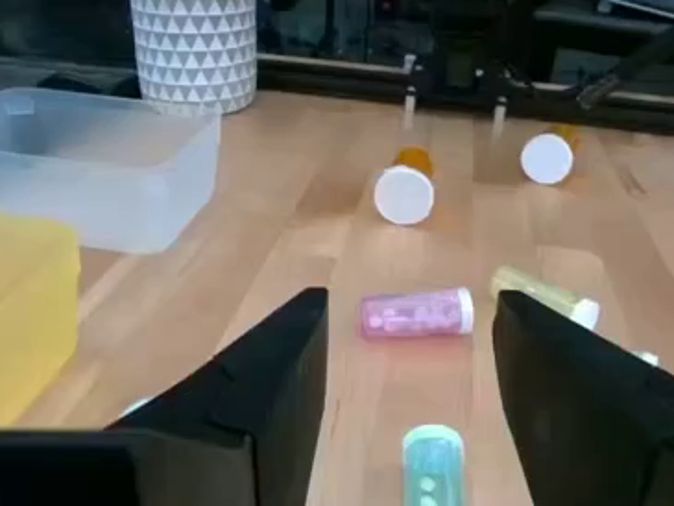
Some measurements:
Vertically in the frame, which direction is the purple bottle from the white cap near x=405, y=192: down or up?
Down.
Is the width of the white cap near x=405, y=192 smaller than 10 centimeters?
Yes.
